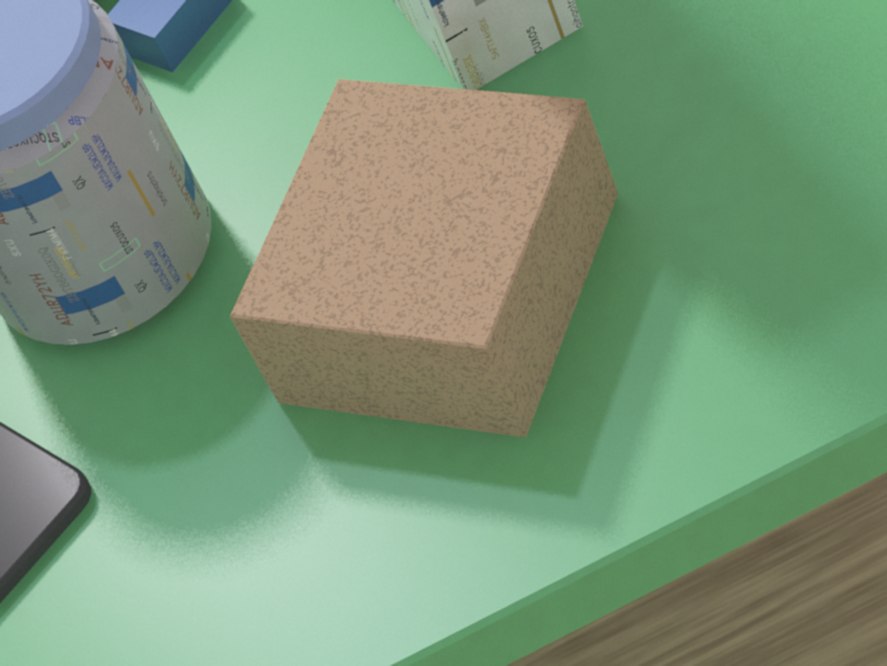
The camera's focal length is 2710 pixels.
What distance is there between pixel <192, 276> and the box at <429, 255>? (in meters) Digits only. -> 0.126
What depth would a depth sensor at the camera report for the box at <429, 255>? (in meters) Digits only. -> 0.915
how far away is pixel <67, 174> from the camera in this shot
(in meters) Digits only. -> 0.935
